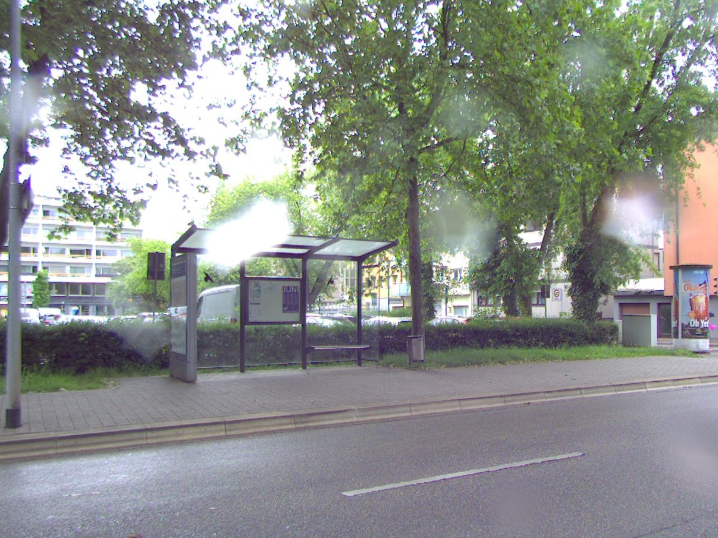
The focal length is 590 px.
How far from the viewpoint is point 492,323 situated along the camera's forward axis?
62.3 feet

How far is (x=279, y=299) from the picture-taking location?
13.3 metres

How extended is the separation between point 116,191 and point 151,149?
446 cm

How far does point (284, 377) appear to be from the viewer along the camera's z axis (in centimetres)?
1101

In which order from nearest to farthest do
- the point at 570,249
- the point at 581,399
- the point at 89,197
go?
the point at 581,399 → the point at 89,197 → the point at 570,249

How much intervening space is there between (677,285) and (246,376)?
1800cm

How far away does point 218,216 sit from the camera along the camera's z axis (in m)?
45.1

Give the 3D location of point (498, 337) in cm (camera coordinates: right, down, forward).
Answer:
(459, 218, 1920)

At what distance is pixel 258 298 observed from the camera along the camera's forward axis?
1303 cm

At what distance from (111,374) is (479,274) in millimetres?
18197

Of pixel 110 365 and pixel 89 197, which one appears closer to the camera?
pixel 110 365

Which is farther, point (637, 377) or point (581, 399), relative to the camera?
point (637, 377)

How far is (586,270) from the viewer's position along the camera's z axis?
70.6ft

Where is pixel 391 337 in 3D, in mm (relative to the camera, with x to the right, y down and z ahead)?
(945, 1954, 17290)

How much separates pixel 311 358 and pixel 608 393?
777cm

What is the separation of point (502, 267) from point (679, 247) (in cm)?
1629

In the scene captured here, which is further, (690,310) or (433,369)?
(690,310)

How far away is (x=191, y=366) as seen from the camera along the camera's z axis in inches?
506

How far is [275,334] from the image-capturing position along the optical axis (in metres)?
15.9

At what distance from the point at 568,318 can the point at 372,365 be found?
34.7 feet

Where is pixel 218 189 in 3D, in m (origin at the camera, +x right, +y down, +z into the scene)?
(-10.74, -5.86, 45.07)

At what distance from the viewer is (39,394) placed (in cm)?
882

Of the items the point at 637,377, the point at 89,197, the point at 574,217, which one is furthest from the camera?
the point at 574,217
